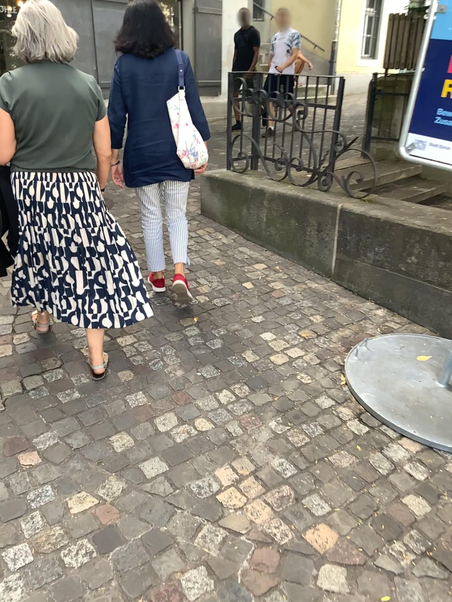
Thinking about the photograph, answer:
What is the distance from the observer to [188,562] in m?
1.60

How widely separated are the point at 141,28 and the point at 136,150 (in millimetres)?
619

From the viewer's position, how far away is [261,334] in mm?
2896

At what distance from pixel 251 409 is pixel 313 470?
429 millimetres

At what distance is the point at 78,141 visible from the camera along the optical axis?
2.19 meters

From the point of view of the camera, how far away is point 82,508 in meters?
1.76

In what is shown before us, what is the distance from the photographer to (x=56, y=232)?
2266mm

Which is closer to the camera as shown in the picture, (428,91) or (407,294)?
(428,91)

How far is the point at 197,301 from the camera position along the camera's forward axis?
322cm

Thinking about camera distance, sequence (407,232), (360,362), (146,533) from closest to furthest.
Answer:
(146,533) < (360,362) < (407,232)

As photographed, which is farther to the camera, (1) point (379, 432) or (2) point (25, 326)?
(2) point (25, 326)

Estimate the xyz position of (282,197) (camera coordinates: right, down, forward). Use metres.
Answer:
(0.44, -0.74, 3.82)

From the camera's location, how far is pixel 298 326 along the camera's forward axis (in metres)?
2.98

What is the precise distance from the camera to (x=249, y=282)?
3492mm

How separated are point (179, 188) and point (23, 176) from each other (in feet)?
3.45

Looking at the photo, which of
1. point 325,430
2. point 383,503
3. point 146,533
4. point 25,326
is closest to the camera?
point 146,533

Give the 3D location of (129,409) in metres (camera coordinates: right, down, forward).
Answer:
(-0.43, 0.52, 2.26)

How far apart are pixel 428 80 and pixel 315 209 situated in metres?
1.44

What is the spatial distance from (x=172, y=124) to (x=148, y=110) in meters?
0.15

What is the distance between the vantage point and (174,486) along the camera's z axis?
6.14 feet

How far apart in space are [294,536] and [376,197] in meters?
2.25

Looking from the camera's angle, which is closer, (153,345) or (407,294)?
(153,345)

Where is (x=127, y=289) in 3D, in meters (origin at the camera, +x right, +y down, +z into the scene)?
(-0.46, -0.02, 2.35)
